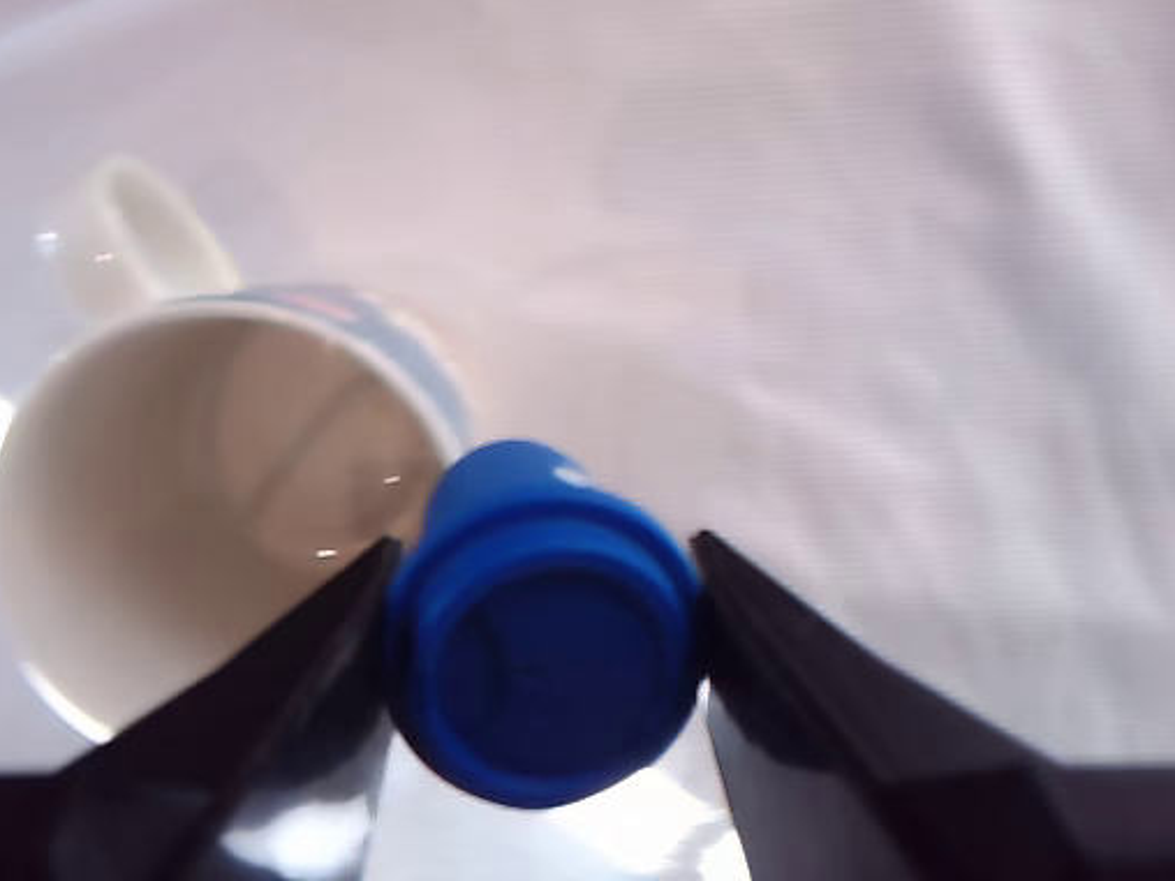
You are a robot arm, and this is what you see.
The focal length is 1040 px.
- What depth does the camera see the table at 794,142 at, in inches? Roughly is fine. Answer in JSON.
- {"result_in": 9}
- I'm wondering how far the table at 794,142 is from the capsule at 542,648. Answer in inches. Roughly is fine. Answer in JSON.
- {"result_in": 7}
